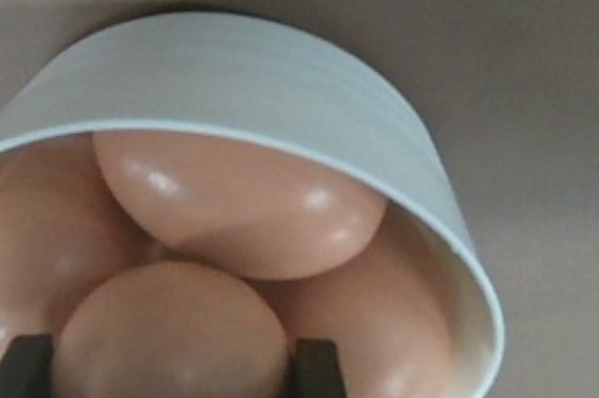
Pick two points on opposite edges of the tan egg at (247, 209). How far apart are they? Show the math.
Physical size ≈ 5.0 cm
Edge pixels: (103, 166), (365, 245)
Size in pixels = √((365 - 103)² + (245 - 166)²) = 274 px
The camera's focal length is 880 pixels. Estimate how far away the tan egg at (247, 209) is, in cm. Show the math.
Distance = focal length × physical size / size in pixels = 880 × 5.0 / 274 = 16.1 cm
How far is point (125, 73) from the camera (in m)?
0.15
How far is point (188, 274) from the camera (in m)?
0.15
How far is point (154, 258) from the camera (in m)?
0.17
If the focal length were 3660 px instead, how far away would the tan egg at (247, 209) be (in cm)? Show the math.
Distance = focal length × physical size / size in pixels = 3660 × 5.0 / 274 = 66.8 cm
